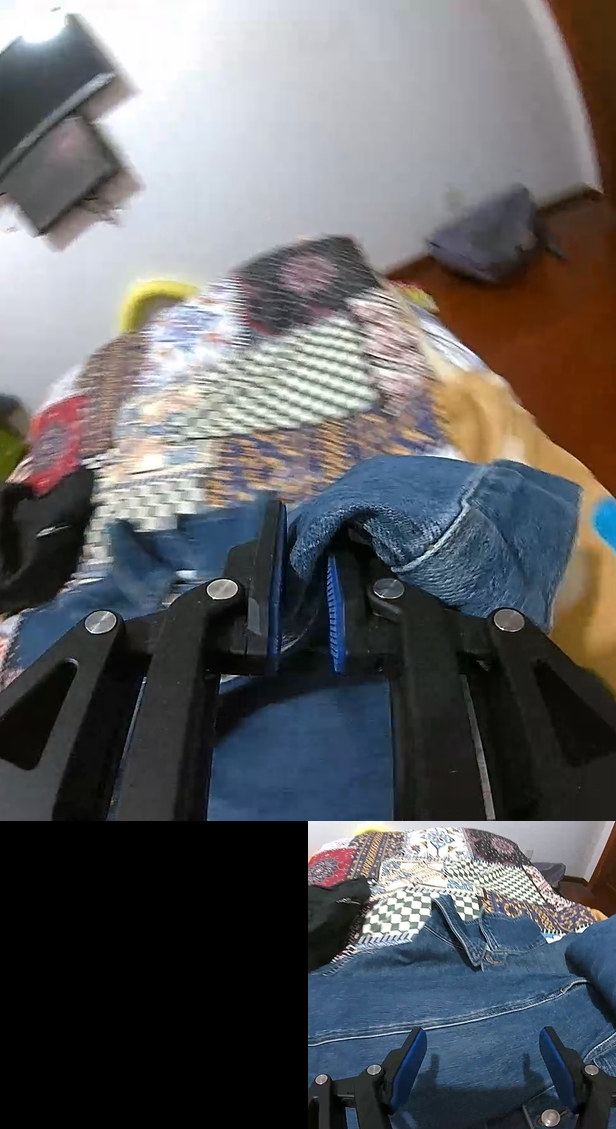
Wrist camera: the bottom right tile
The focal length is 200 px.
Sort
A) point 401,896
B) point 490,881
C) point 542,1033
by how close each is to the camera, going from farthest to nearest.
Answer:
point 490,881
point 401,896
point 542,1033

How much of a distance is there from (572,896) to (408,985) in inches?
74.06

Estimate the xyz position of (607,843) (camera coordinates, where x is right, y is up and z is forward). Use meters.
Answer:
(1.393, 1.345, 1.215)

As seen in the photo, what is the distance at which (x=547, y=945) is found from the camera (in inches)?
10.93

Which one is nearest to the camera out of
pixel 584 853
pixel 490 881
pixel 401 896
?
pixel 401 896

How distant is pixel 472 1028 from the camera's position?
18.9cm

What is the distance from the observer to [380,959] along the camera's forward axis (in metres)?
0.232

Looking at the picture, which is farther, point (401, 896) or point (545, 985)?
point (401, 896)

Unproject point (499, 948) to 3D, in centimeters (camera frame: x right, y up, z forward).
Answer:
(5.4, 3.8, 27.9)

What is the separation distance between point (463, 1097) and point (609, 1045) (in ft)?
0.480

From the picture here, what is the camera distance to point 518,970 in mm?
255

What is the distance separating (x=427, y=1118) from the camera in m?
0.122

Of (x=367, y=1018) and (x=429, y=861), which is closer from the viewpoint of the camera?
(x=367, y=1018)

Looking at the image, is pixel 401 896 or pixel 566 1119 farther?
pixel 401 896

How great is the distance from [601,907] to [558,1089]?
2155 mm

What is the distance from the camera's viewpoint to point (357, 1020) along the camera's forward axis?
0.590 ft

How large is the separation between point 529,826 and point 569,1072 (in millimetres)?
1719

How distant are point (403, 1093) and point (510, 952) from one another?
9.53 inches

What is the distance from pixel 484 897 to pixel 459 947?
0.161 m

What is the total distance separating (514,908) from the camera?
1.240 feet

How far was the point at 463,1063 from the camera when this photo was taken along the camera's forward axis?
6.43 inches

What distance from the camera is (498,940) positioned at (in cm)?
28.9

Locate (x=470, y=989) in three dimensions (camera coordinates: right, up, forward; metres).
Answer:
(0.009, -0.017, 0.222)
